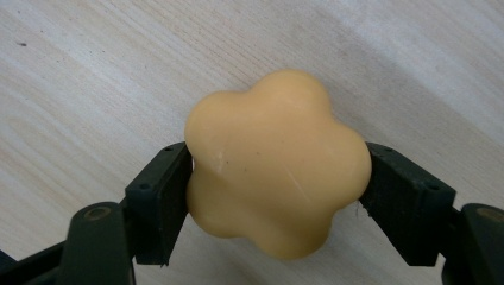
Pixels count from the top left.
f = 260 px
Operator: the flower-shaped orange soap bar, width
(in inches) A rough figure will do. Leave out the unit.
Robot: 2
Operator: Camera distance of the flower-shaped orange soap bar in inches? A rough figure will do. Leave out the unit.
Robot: 3
